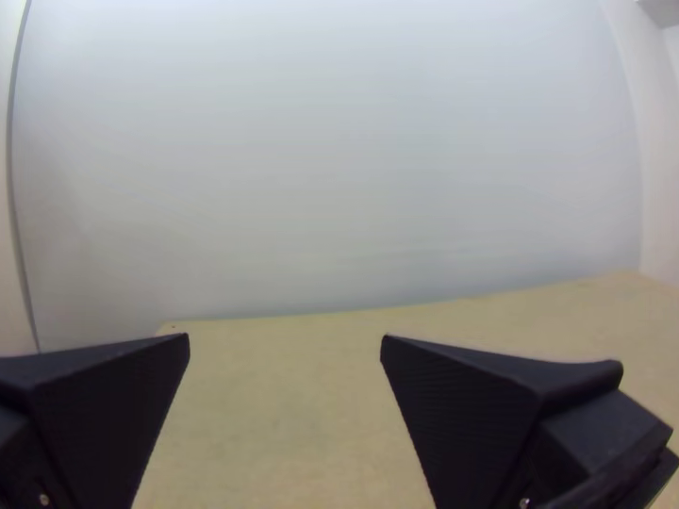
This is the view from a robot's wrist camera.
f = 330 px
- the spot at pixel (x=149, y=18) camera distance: 17.1 in.
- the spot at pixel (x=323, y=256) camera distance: 23.5 in.
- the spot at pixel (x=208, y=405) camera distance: 10.7 in.
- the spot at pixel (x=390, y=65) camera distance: 21.6 in.
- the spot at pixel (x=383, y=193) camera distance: 23.4 in.
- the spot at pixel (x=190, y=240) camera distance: 21.3 in.
